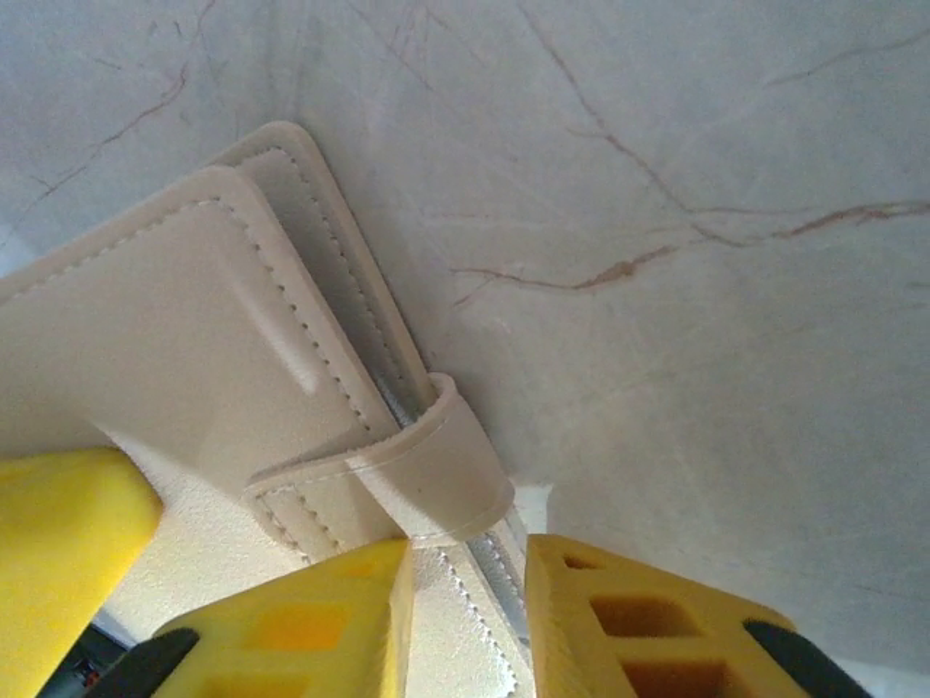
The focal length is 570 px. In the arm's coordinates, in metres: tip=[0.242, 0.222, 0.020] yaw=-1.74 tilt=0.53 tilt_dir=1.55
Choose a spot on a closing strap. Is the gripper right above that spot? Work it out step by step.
Closing strap: pixel (436, 487)
Spot straight below the gripper: (469, 563)
Offset right in the picture ≈ -0.003 m
Offset up in the picture ≈ 0.018 m
Picture right, in the arm's axes = (cos(yaw), sin(yaw)) = (cos(-1.74), sin(-1.74)) = (-0.168, -0.986)
Picture up, in the arm's axes = (-sin(yaw), cos(yaw)) = (0.986, -0.168)
Move = offset right × picture right + offset up × picture up = -0.003 × (-0.168, -0.986) + 0.018 × (0.986, -0.168) = (0.018, 0.000) m
New position = tip + move = (0.242, 0.222) + (0.018, 0.000) = (0.260, 0.222) m
Distance to move = √(0.018² + 0.000²) = 0.018 m
Lined up (within 0.02 m)? 0.018 < 0.02, so yes
